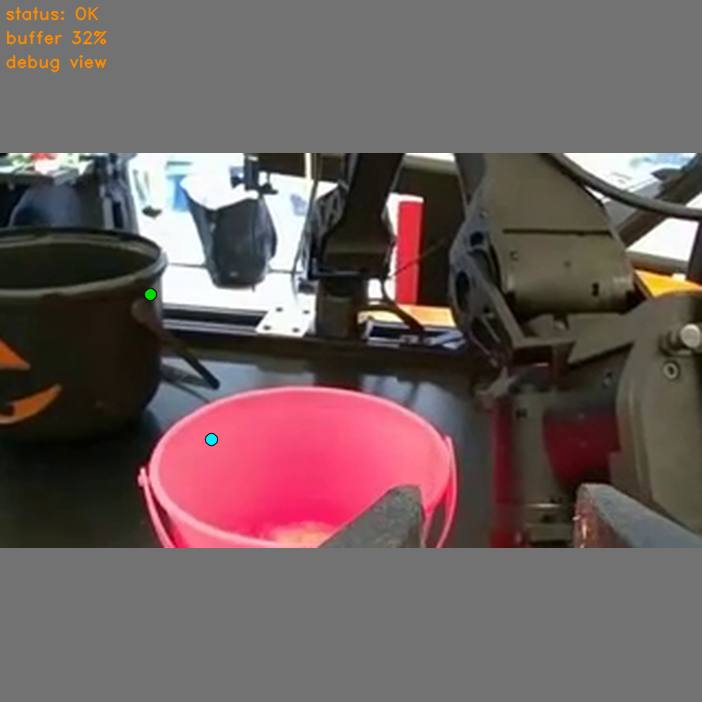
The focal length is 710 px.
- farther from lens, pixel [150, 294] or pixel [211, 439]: pixel [150, 294]
